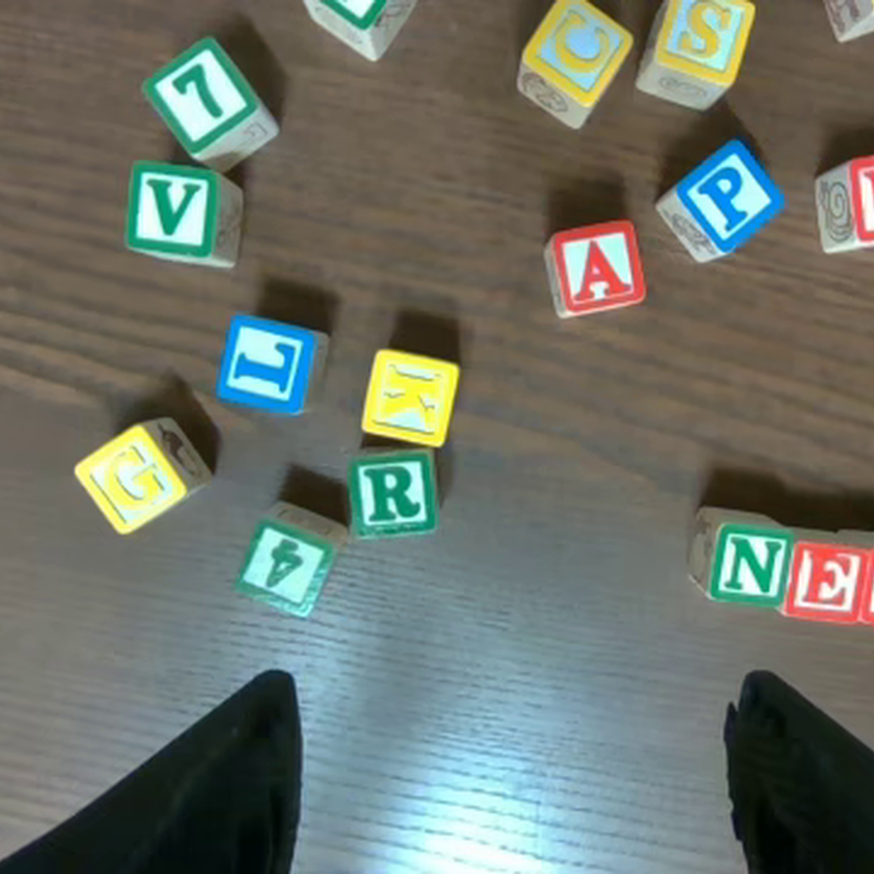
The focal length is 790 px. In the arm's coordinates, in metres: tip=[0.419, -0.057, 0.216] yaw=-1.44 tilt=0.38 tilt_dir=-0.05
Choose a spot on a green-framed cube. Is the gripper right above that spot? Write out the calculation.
Green-framed cube: pixel (392, 477)
Going straight down, the gripper lands at: (465, 478)
Gap right in the picture ≈ -0.027 m
Gap up in the picture ≈ 0.005 m
Picture right, in the arm's axes = (cos(yaw), sin(yaw)) = (cos(-1.44), sin(-1.44)) = (0.130, -0.991)
Picture up, in the arm's axes = (-sin(yaw), cos(yaw)) = (0.991, 0.130)
Move = gap right × picture right + gap up × picture up = -0.027 × (0.130, -0.991) + 0.005 × (0.991, 0.130) = (0.001, 0.027) m
Target = tip + move = (0.419, -0.057) + (0.001, 0.027) = (0.420, -0.030) m
Length of the move = √(0.001² + 0.027²) = 0.027 m
Lined up (within 0.02 m)? 0.027 ≥ 0.02, so no
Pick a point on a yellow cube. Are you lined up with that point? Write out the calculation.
Yellow cube: pixel (413, 384)
Going straight down, the gripper lands at: (465, 478)
Gap right in the picture ≈ -0.019 m
Gap up in the picture ≈ 0.038 m
Picture right, in the arm's axes = (cos(yaw), sin(yaw)) = (cos(-1.44), sin(-1.44)) = (0.130, -0.991)
Picture up, in the arm's axes = (-sin(yaw), cos(yaw)) = (0.991, 0.130)
Move = gap right × picture right + gap up × picture up = -0.019 × (0.130, -0.991) + 0.038 × (0.991, 0.130) = (0.035, 0.024) m
Target = tip + move = (0.419, -0.057) + (0.035, 0.024) = (0.454, -0.033) m
Length of the move = √(0.035² + 0.024²) = 0.042 m
Lined up (within 0.02 m)? 0.042 ≥ 0.02, so no
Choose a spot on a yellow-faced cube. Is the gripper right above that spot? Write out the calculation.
Yellow-faced cube: pixel (693, 57)
Going straight down, the gripper lands at: (465, 478)
Gap right in the picture ≈ 0.078 m
Gap up in the picture ≈ 0.153 m
Picture right, in the arm's axes = (cos(yaw), sin(yaw)) = (cos(-1.44), sin(-1.44)) = (0.130, -0.991)
Picture up, in the arm's axes = (-sin(yaw), cos(yaw)) = (0.991, 0.130)
Move = gap right × picture right + gap up × picture up = 0.078 × (0.130, -0.991) + 0.153 × (0.991, 0.130) = (0.162, -0.057) m
Target = tip + move = (0.419, -0.057) + (0.162, -0.057) = (0.581, -0.114) m
Length of the move = √(0.162² + (-0.057)²) = 0.172 m
Lined up (within 0.02 m)? 0.172 ≥ 0.02, so no
